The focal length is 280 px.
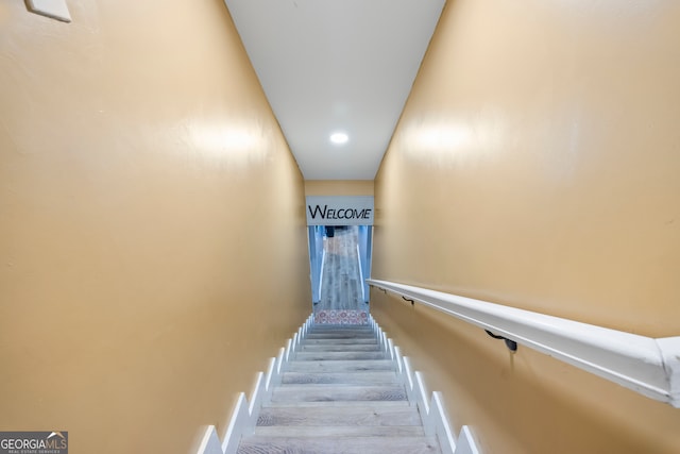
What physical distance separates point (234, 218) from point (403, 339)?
1.68 m

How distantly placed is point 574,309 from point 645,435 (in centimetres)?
20

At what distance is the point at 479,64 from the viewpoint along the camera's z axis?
0.98 m

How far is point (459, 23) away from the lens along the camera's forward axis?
1.17 metres

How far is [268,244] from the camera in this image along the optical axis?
211 cm

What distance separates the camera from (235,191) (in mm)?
1417

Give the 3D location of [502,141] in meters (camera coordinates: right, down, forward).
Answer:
(0.49, -0.25, 0.83)

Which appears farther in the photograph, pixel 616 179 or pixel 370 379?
pixel 370 379

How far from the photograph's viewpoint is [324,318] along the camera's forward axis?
678cm

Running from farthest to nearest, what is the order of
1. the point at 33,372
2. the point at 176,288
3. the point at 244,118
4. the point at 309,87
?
1. the point at 309,87
2. the point at 244,118
3. the point at 176,288
4. the point at 33,372

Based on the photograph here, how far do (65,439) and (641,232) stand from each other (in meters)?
1.04

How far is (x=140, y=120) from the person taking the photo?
28.0 inches

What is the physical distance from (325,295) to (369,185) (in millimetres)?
4964

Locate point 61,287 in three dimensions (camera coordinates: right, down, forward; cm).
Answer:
(-50, 11, 49)

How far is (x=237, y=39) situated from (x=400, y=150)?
4.99ft

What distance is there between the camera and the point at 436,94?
1467 mm

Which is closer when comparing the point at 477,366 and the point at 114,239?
the point at 114,239

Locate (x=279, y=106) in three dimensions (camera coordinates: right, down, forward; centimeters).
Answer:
(-49, -98, 227)

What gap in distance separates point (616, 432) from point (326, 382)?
6.51 feet

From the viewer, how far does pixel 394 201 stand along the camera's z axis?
2811 millimetres

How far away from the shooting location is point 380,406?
67.6 inches

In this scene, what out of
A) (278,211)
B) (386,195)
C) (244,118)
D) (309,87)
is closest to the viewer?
(244,118)

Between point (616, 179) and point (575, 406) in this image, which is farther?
point (575, 406)
